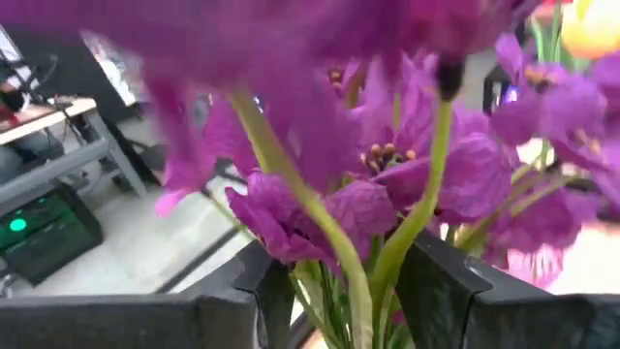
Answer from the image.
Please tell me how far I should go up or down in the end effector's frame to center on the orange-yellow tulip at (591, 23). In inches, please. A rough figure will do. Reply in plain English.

Measured in the wrist cam image, the orange-yellow tulip at (591, 23)'s vertical distance from the end effector's aim line is 3 inches up.

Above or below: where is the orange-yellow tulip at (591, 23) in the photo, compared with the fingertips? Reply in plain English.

The orange-yellow tulip at (591, 23) appears above the fingertips in the photo.

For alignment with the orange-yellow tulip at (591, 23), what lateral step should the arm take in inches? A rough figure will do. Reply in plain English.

Laterally, the orange-yellow tulip at (591, 23) lies away from the gripper tips by 5 inches right.

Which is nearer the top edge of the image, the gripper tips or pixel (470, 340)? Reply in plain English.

The gripper tips are nearer the top of the image than pixel (470, 340).

